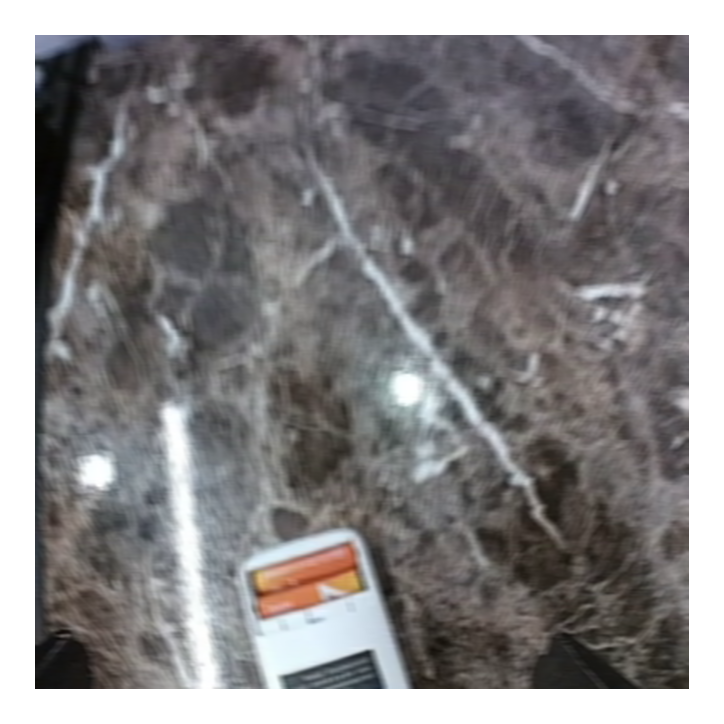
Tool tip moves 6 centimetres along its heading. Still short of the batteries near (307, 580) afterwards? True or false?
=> True.
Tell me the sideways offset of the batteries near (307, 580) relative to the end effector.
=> Left by 0.3 centimetres.
